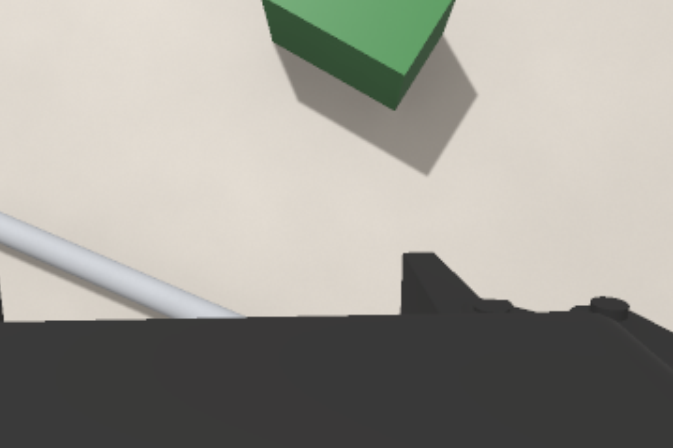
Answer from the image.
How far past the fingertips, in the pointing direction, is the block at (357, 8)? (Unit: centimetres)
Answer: Approximately 6.4 centimetres.
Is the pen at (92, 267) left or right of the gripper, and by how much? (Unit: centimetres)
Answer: Roughly 3.5 centimetres left.
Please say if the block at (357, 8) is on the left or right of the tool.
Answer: Going by the photo, right.
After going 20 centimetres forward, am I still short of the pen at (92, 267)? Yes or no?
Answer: No
